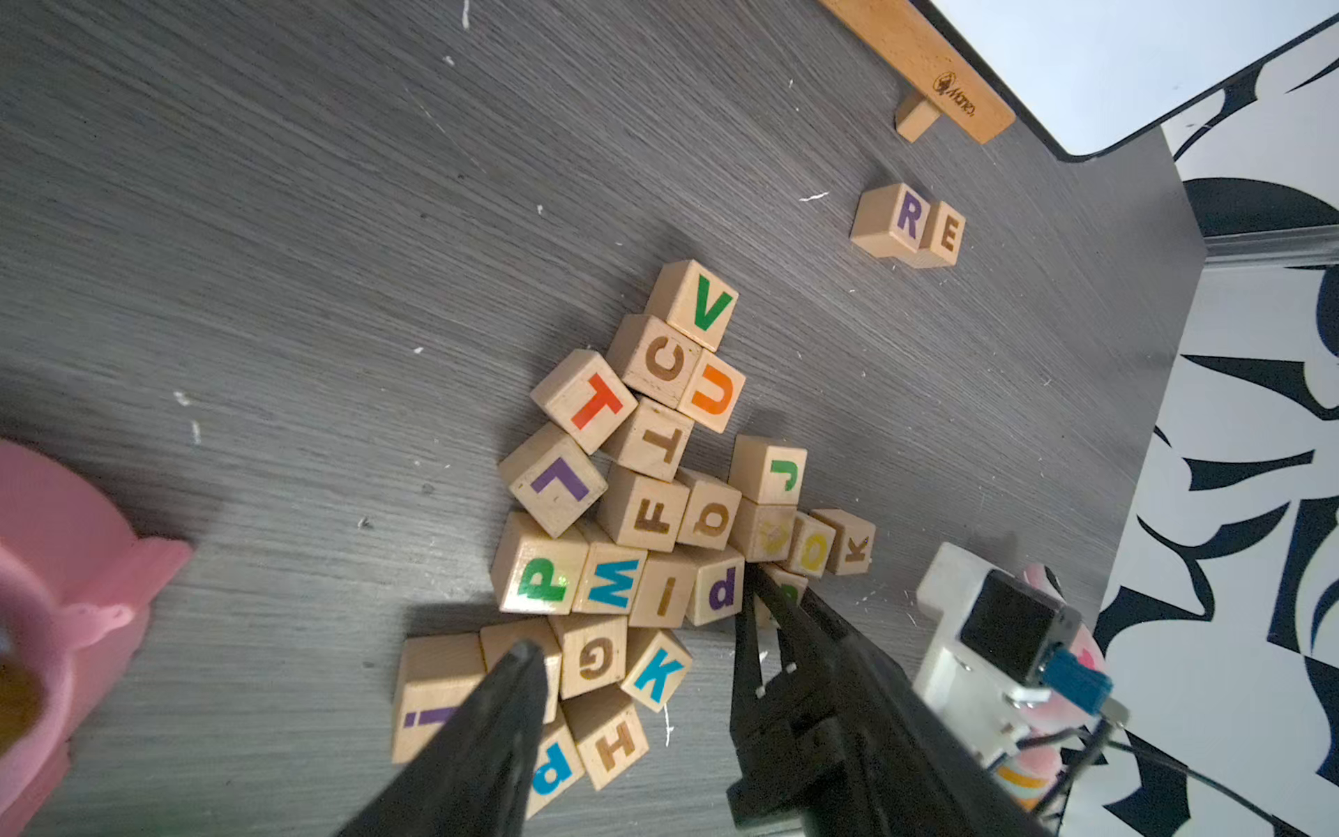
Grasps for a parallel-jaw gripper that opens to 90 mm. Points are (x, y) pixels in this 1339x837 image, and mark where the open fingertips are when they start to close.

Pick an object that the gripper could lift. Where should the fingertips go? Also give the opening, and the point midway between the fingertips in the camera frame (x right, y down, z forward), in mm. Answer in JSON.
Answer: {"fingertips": [[874, 172], [921, 287]], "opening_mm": 84, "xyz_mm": [144, -105, 302]}

